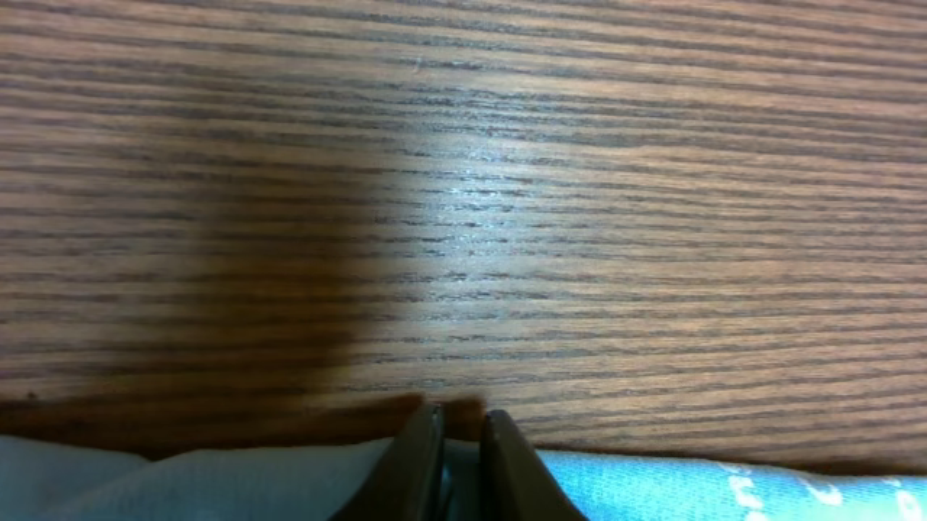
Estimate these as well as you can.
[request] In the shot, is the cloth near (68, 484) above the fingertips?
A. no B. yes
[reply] A
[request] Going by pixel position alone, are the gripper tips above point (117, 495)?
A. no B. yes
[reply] B
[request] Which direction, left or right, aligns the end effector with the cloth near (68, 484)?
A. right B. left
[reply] B
